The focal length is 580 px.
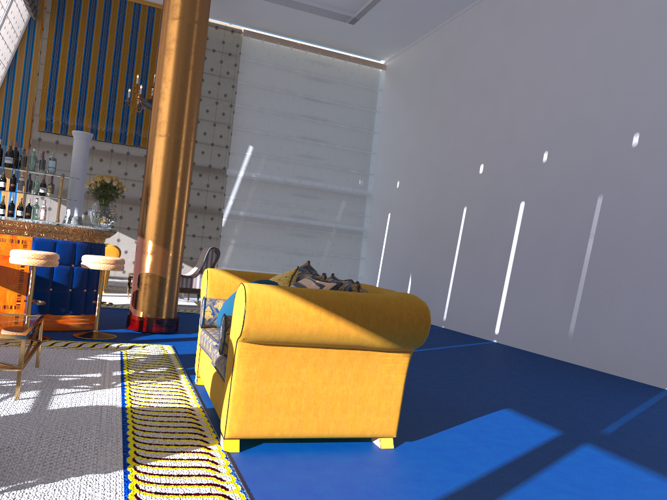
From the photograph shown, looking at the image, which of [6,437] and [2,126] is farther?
[2,126]

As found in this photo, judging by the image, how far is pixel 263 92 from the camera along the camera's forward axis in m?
12.7

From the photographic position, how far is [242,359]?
9.19 ft

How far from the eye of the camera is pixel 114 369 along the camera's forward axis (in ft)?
14.1

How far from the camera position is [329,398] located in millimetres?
2975

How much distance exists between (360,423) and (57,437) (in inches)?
58.2

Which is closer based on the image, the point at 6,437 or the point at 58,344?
the point at 6,437

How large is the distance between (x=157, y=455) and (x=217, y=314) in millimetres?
1355

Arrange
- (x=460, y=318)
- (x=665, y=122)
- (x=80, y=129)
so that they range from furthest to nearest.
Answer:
1. (x=80, y=129)
2. (x=460, y=318)
3. (x=665, y=122)

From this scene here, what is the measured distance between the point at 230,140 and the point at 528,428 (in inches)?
406

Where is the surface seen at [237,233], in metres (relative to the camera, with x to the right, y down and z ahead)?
(-2.37, -0.50, 12.63)

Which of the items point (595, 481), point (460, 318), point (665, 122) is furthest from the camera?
point (460, 318)

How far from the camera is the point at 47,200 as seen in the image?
6769 mm

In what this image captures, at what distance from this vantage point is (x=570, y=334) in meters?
7.43

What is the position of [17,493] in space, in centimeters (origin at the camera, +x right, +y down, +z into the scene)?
(-121, 87, 212)

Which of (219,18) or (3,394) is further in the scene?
(219,18)

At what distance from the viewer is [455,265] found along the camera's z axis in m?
10.1

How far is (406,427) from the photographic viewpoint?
11.8ft

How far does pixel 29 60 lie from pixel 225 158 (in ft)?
13.5

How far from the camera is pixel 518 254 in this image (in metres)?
8.55

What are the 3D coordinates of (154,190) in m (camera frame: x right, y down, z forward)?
(-2.03, -0.70, 6.15)

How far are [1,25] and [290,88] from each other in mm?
5596

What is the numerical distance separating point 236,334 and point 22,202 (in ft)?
16.8
